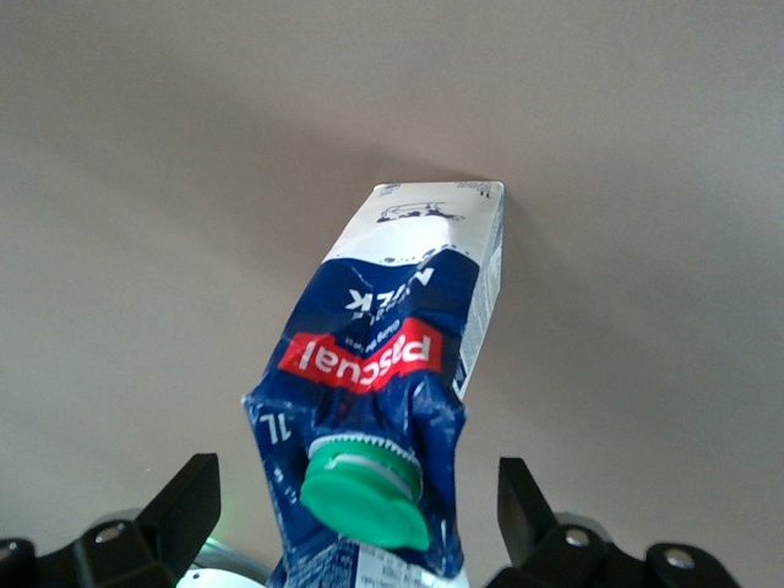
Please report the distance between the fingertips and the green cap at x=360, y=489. Looks like 55 millimeters.
